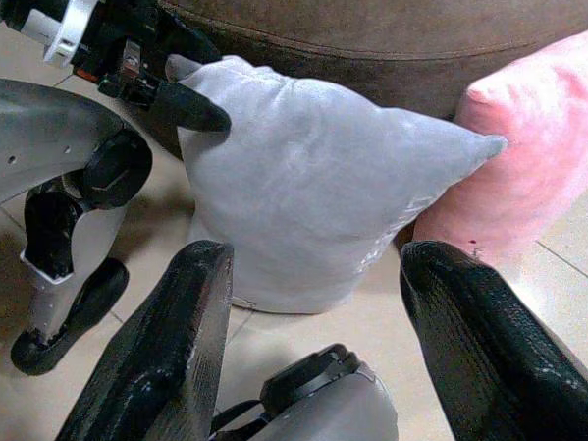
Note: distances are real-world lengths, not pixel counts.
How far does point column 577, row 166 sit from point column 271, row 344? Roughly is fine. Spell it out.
four hundred forty-three millimetres
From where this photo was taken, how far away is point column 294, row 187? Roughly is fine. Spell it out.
three hundred forty-nine millimetres
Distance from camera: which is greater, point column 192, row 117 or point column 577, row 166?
point column 577, row 166
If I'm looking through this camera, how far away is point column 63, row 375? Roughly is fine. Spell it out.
five hundred fifty-four millimetres
